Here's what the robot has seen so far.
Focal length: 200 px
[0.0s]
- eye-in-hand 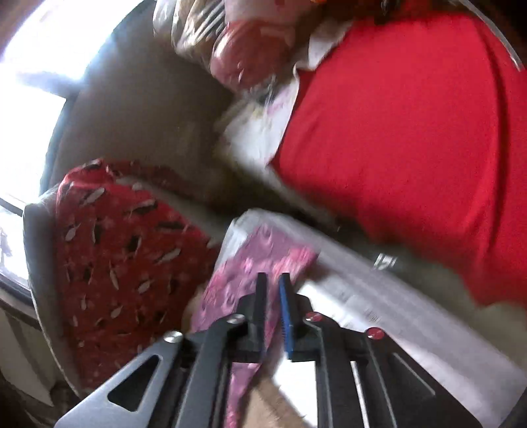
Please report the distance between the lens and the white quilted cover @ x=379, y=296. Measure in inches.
I'd estimate 4.8 in.
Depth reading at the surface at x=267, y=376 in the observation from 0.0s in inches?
The depth is 4.8 in.
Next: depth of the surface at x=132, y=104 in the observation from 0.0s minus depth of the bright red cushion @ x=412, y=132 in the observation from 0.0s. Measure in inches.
Close to 10.2 in.
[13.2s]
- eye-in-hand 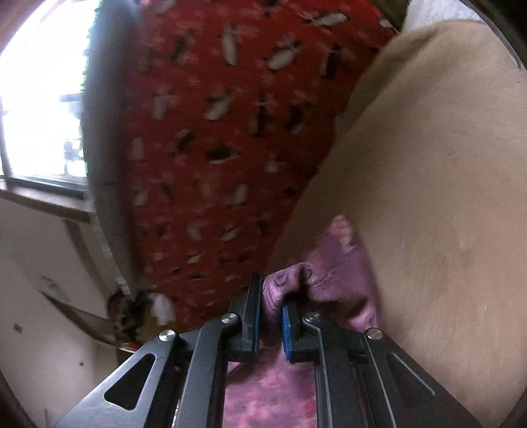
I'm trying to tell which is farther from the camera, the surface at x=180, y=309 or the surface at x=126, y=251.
I'd go with the surface at x=180, y=309.
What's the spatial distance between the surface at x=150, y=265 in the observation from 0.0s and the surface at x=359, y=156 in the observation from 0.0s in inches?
13.3 in or so.
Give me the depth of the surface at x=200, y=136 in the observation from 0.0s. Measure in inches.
Maybe 19.1 in.
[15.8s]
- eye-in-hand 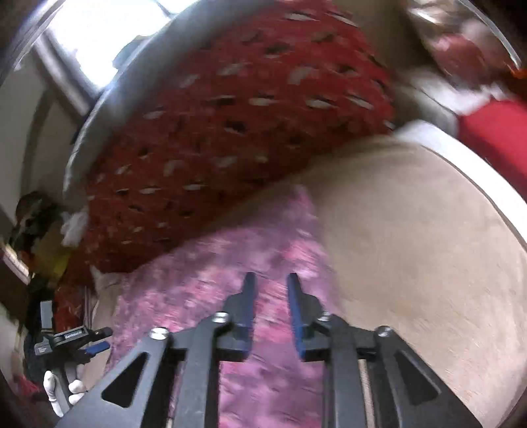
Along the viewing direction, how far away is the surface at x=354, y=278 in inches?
It's roughly 7.0 in from the lens.
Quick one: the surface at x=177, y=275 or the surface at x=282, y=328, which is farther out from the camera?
I think the surface at x=177, y=275.
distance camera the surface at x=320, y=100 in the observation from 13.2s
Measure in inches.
7.7 in from the camera.
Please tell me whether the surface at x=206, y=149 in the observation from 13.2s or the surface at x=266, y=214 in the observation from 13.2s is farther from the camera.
It would be the surface at x=266, y=214 in the observation from 13.2s.
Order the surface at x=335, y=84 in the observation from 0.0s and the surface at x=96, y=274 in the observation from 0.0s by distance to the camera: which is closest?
The surface at x=335, y=84 in the observation from 0.0s is nearer the lens.
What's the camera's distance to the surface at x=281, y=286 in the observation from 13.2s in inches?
Depth: 3.9 in.
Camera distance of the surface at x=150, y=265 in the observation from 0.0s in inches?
Looks like 11.8 in.
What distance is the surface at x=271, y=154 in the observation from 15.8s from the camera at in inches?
14.1 in or so.
